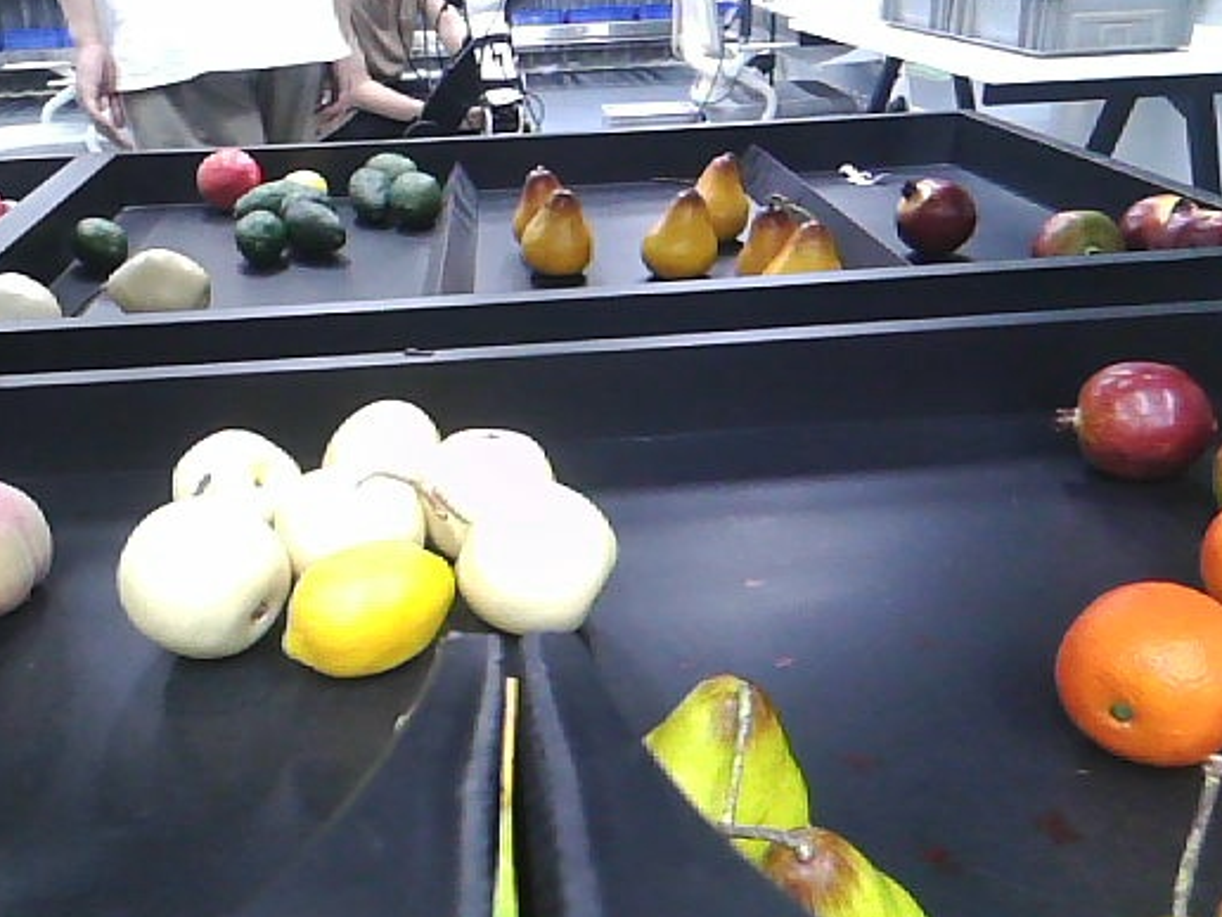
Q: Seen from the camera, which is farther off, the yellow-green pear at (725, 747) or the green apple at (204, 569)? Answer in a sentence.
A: Comparing the yellow-green pear at (725, 747) with the green apple at (204, 569), the object at greater depth is the green apple.
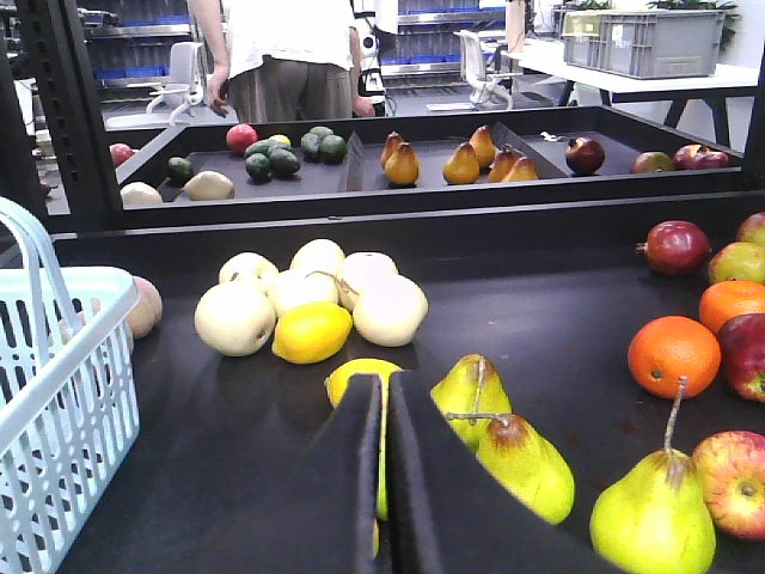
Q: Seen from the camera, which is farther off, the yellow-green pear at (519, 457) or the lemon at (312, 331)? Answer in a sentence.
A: Comparing the yellow-green pear at (519, 457) with the lemon at (312, 331), the object at greater depth is the lemon.
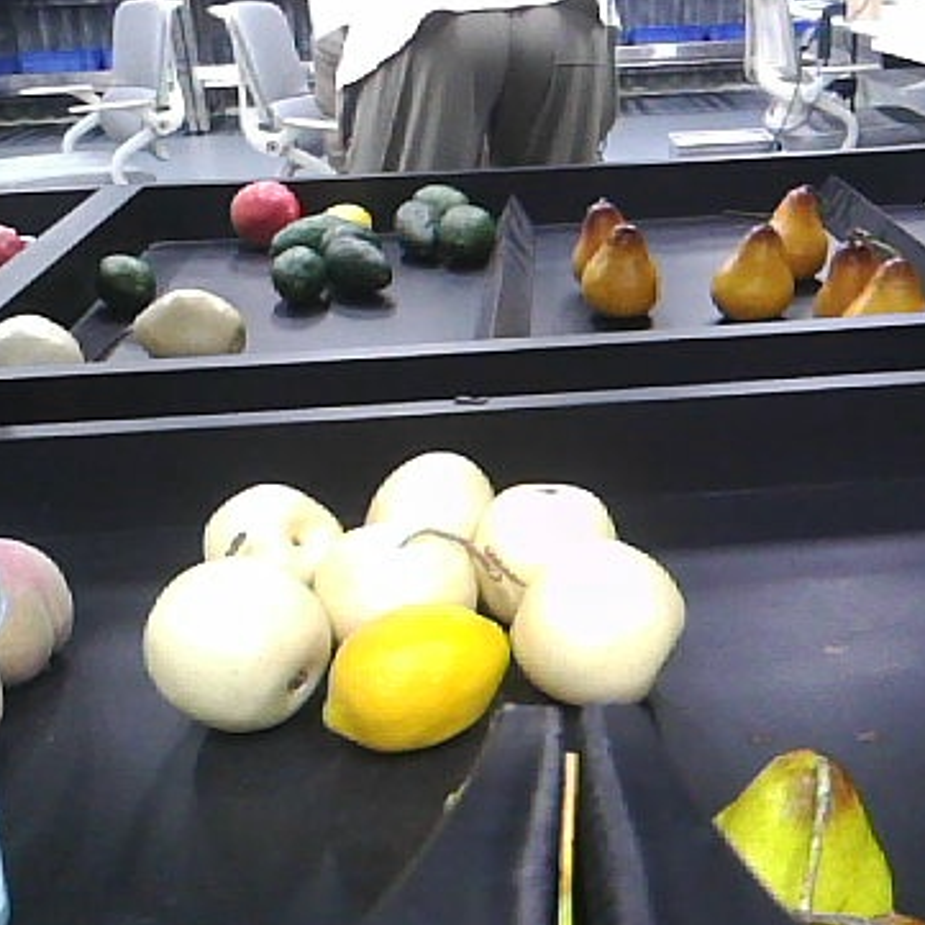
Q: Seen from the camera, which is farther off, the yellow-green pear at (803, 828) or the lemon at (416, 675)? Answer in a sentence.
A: Comparing the yellow-green pear at (803, 828) with the lemon at (416, 675), the object at greater depth is the lemon.
